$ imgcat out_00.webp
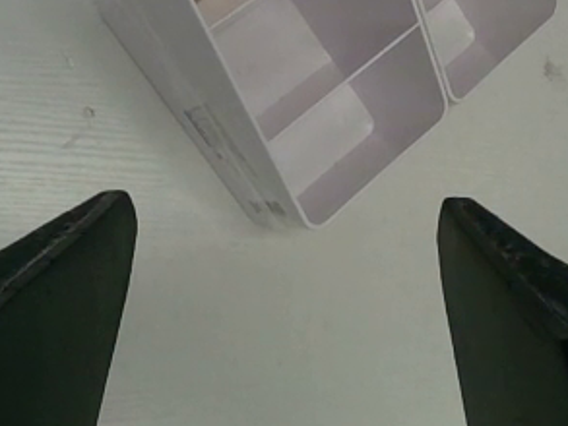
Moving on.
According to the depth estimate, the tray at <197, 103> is 13.2 inches from the camera.
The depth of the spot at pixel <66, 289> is 4.5 inches.
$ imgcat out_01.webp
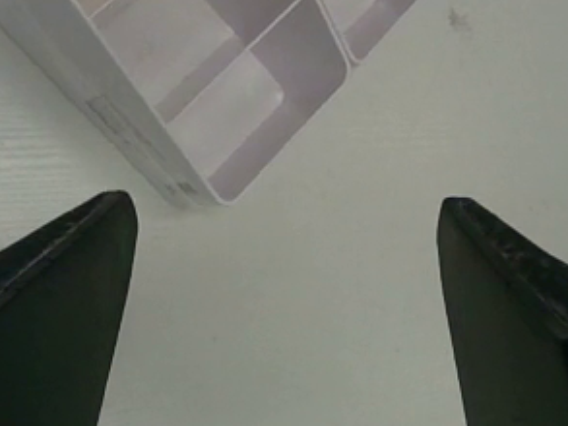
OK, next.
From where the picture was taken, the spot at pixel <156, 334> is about 15.4 inches away.
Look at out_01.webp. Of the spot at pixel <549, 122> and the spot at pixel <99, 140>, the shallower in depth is the spot at pixel <99, 140>.
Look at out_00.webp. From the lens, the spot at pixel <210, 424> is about 15.3 inches away.
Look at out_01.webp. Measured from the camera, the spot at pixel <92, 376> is 5.1 inches away.
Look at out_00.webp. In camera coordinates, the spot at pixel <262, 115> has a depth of 15.6 inches.
